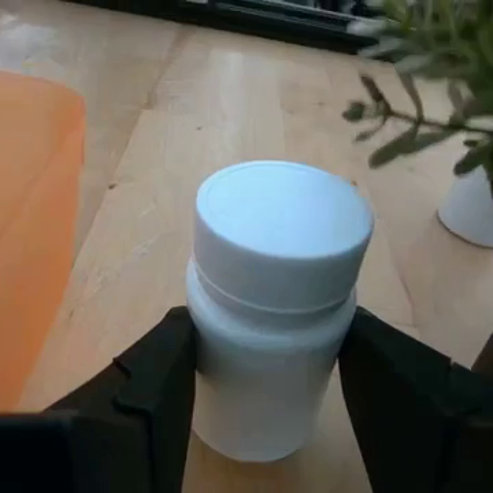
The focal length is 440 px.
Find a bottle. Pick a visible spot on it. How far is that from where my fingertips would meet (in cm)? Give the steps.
Where the fingertips would meet: at (263, 324), depth ≈ 10.9 cm
Bottle: at (270, 322), depth ≈ 8.6 cm
Forward = object depth - fingertip depth = 8.6 - 10.9 = -2.3 cm
Right of the fingertips ≈ -0.1 cm
Down from the fingertips ≈ -0.4 cm
Total distance = √(forward² + right² + down²) = √((-2.3)² + (-0.1)² + (-0.4)²) = 2.3 cm
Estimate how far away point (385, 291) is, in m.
0.199
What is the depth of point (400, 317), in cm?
18.8
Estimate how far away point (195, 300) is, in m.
0.094
